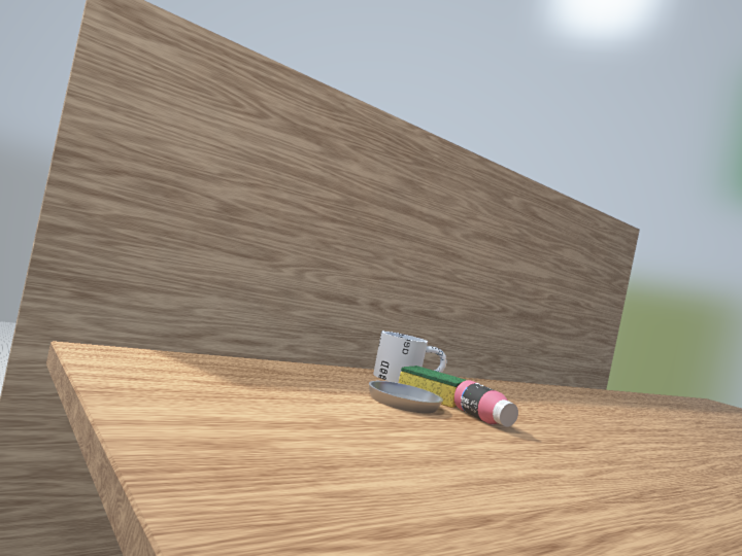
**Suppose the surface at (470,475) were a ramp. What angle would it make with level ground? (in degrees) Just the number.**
0

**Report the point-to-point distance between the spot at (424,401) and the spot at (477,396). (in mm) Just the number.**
78

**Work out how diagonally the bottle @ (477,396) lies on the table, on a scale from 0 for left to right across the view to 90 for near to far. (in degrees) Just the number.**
62

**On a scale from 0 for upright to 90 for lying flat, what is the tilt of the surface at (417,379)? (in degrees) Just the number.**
2

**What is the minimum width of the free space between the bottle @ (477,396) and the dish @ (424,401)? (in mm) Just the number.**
23

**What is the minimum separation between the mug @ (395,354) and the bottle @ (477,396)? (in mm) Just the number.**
126

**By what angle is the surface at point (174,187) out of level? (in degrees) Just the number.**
90

